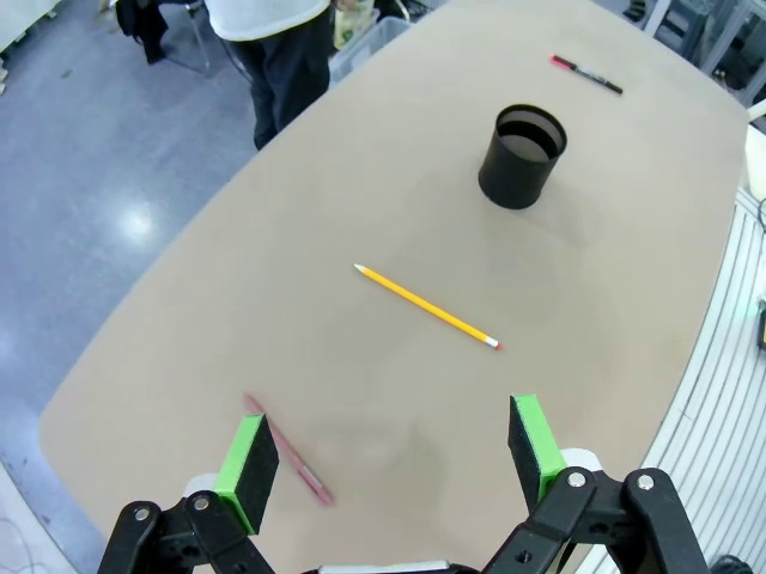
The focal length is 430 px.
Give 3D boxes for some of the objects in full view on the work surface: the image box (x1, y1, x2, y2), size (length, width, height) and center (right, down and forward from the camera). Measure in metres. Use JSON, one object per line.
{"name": "black cylindrical cup", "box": [479, 104, 567, 209], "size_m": [0.095, 0.083, 0.098], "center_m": [0.162, -0.150, 0.482]}

